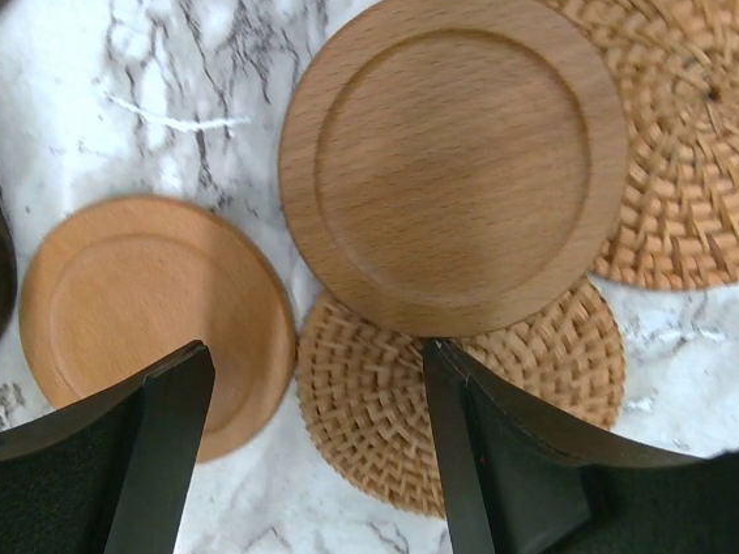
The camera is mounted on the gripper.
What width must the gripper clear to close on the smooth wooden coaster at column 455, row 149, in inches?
About 3.5 inches.
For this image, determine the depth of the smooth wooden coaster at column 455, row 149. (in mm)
About 132 millimetres.
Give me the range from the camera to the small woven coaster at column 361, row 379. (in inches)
About 6.2 inches.
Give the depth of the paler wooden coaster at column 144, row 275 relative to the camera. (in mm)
About 155 millimetres.
